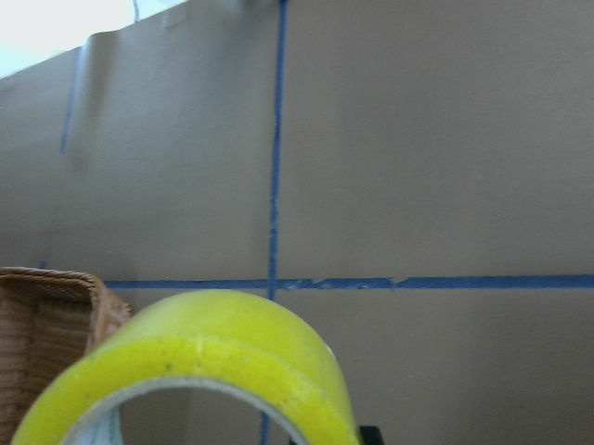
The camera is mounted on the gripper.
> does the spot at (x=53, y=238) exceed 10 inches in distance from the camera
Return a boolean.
True
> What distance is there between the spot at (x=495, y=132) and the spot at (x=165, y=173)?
39.0 centimetres.
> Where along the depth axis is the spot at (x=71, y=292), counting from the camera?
52.3 centimetres.
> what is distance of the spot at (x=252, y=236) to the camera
46.8 centimetres.
